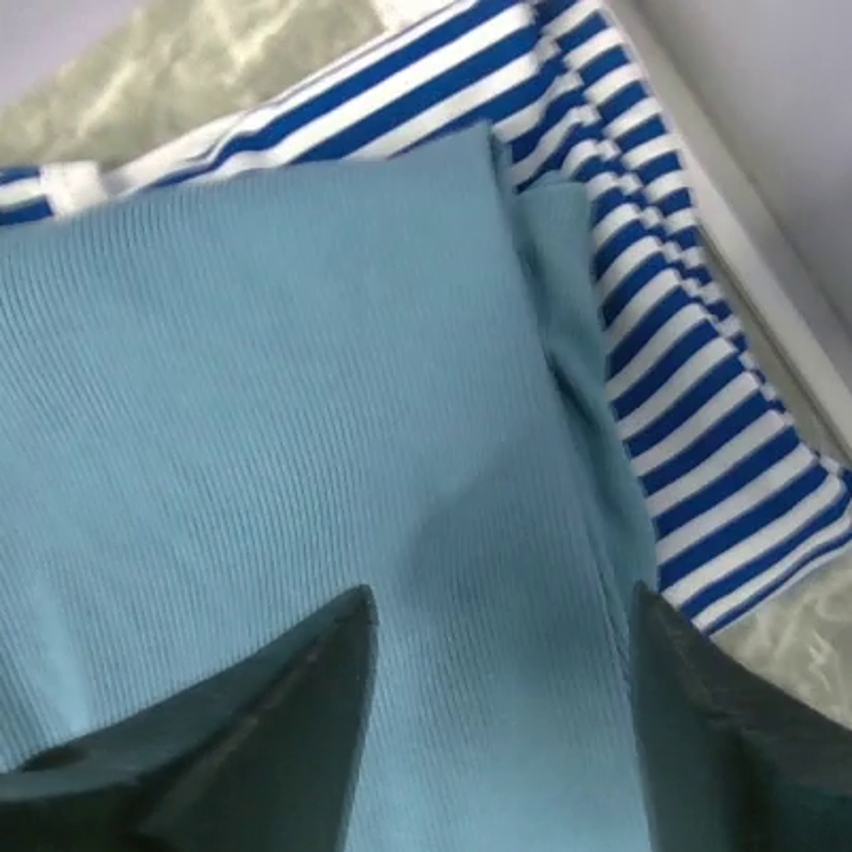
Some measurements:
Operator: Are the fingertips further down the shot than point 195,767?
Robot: no
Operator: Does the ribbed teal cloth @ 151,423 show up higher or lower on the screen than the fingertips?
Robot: higher
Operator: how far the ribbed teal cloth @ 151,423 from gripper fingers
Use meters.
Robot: ~0.075 m
